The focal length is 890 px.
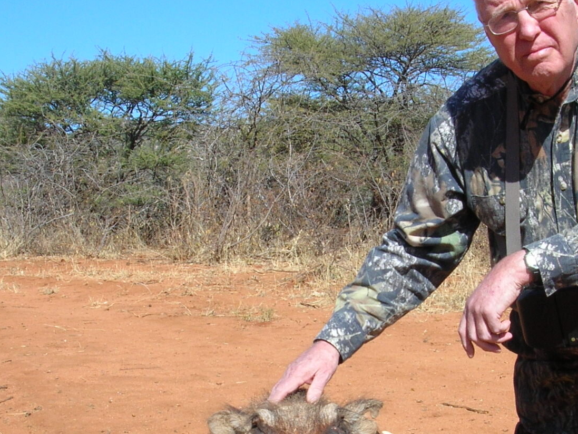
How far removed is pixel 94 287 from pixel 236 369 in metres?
4.70

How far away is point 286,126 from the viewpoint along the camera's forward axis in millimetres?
13761

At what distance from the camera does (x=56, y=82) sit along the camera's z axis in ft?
60.2

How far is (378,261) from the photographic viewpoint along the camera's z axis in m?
3.24

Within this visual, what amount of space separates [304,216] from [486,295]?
32.4ft

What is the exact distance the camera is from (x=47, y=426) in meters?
4.86

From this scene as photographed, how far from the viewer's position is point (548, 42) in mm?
2933

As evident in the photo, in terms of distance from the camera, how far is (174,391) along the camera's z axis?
5449 mm

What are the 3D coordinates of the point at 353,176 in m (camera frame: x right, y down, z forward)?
(0.93, -0.57, 12.76)

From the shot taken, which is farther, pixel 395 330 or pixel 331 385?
pixel 395 330

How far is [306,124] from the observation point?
1377 centimetres

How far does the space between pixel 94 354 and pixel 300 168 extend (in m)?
6.80

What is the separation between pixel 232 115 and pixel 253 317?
270 inches

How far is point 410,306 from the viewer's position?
3216 millimetres

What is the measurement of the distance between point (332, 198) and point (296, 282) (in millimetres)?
2935

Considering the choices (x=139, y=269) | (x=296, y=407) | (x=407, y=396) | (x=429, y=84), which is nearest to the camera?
(x=296, y=407)

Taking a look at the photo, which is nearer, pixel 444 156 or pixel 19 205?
pixel 444 156

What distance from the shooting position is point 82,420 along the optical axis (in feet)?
16.2

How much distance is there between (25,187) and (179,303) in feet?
23.2

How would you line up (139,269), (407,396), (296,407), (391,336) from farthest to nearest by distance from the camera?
(139,269) > (391,336) > (407,396) > (296,407)

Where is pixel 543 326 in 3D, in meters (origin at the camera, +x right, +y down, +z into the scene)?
(0.89, 0.38, 3.02)

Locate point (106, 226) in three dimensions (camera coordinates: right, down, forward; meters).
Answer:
(-2.90, 0.17, 14.52)

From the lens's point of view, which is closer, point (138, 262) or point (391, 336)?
point (391, 336)
